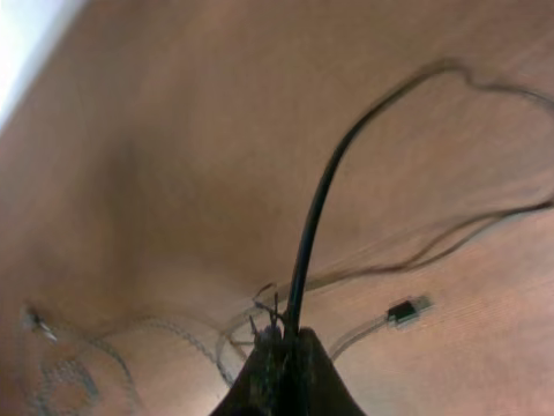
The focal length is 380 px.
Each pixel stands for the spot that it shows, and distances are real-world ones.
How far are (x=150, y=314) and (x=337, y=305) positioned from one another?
275 mm

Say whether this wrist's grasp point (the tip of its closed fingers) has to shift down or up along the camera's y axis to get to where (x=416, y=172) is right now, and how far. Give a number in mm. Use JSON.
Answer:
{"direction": "up", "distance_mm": 66}

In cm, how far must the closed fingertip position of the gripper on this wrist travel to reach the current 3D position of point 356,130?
27.7

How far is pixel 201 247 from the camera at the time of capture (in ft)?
1.496

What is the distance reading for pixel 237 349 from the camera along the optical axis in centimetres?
46.9

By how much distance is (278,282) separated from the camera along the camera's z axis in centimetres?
41.8

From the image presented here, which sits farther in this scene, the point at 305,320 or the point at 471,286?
the point at 305,320

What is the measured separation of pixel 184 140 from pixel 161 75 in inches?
2.97

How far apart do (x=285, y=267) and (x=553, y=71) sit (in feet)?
0.964

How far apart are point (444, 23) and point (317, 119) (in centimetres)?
13.1

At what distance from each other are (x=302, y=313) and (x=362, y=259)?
9.8 cm

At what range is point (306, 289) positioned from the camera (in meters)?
0.405

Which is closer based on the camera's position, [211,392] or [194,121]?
[194,121]

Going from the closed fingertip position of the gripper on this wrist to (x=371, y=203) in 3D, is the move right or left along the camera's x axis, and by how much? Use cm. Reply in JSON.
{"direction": "right", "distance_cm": 8.5}

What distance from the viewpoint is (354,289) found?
0.379 metres

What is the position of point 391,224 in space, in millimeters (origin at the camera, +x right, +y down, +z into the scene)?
(108, 16, 347)

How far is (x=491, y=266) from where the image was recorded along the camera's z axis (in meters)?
0.317

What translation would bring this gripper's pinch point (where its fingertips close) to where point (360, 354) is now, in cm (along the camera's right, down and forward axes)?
(8.5, 12.1, 30.0)

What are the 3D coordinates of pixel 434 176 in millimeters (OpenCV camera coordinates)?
(138, -28, 320)

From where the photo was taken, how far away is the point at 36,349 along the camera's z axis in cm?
68.0

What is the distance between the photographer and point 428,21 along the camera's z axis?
29.5cm

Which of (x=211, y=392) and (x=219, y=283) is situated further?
(x=211, y=392)

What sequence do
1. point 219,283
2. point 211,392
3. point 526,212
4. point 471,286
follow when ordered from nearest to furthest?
1. point 526,212
2. point 471,286
3. point 219,283
4. point 211,392

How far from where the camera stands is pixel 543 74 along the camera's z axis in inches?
10.61

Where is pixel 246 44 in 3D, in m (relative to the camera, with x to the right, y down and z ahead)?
(-0.030, -0.161, 0.369)

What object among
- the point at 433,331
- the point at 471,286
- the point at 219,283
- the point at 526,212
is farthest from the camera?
the point at 219,283

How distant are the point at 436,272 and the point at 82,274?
1.628 ft
